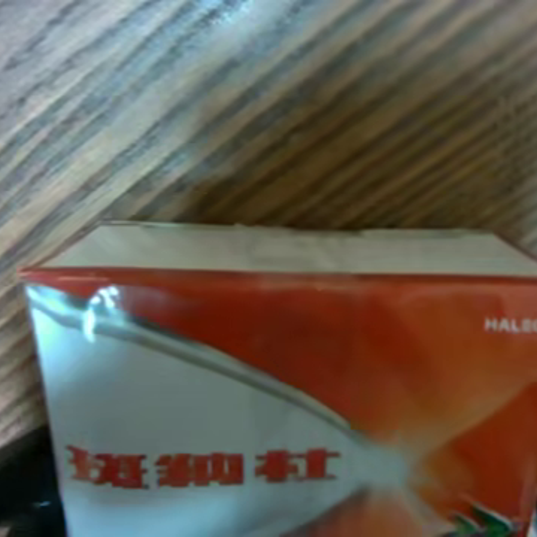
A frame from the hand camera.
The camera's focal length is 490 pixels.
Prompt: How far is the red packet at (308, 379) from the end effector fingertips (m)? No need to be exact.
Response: 0.04

